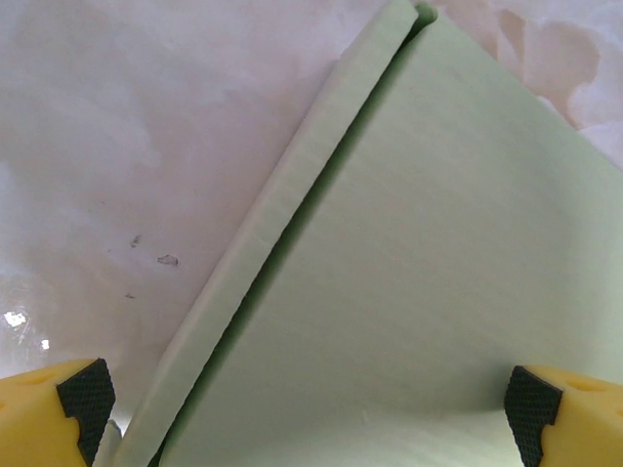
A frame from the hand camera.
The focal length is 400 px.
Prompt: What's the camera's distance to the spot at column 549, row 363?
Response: about 10.4 centimetres

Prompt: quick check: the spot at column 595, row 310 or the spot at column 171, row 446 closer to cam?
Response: the spot at column 171, row 446

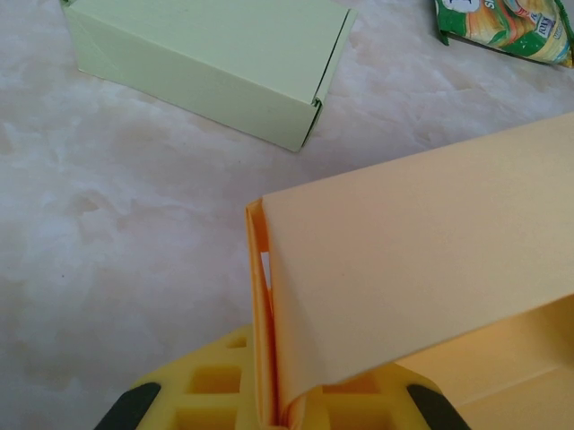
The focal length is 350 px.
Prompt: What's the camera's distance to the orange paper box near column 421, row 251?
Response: about 7.5 centimetres

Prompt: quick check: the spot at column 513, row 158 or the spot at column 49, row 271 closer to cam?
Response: the spot at column 513, row 158

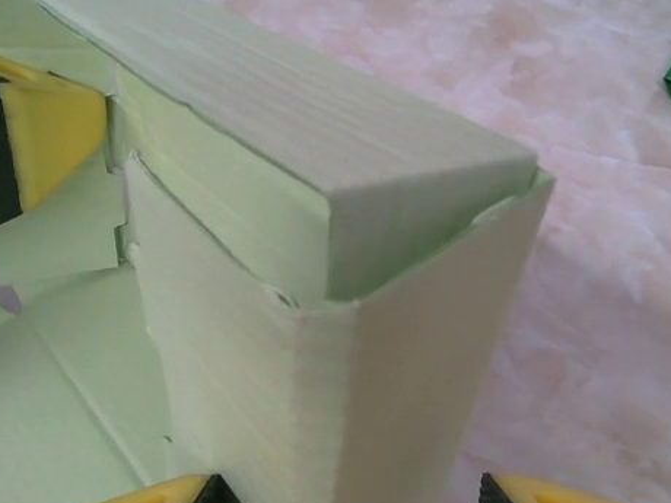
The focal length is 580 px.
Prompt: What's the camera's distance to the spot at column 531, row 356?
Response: about 25.7 centimetres

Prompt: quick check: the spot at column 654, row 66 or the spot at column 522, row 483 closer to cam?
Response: the spot at column 522, row 483

